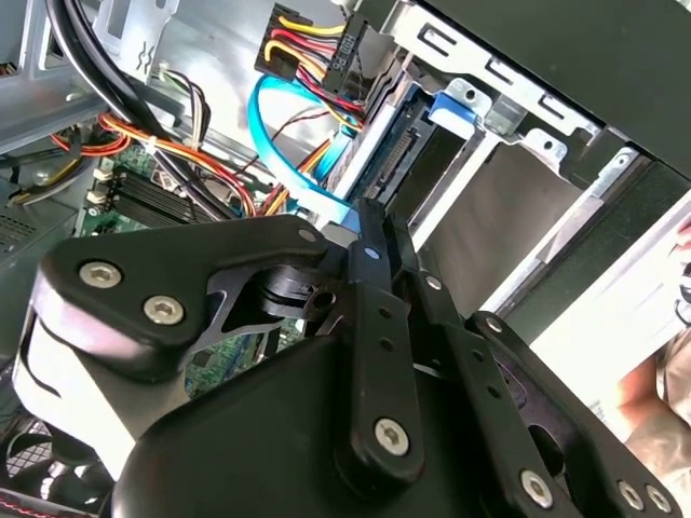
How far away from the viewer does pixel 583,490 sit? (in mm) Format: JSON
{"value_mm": 82}
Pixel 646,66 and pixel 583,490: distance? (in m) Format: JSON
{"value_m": 0.123}
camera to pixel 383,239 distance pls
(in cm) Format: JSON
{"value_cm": 13.5}
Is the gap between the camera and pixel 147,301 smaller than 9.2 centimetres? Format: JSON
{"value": true}
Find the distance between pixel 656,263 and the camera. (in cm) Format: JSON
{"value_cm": 36.1}
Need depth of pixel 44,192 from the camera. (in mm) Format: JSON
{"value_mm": 317}
